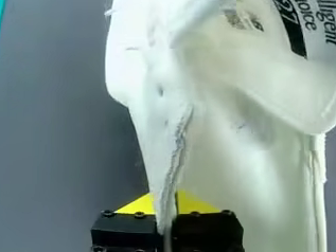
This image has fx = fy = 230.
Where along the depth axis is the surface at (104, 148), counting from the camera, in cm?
18.4cm.
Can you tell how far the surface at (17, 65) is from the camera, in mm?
It's 212mm away.
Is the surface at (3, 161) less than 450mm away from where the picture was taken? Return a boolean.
true
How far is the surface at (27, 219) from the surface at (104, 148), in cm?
Straight line: 10.7cm.
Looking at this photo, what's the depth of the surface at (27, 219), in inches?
That's 6.7in.
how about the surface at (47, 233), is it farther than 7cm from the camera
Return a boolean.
true
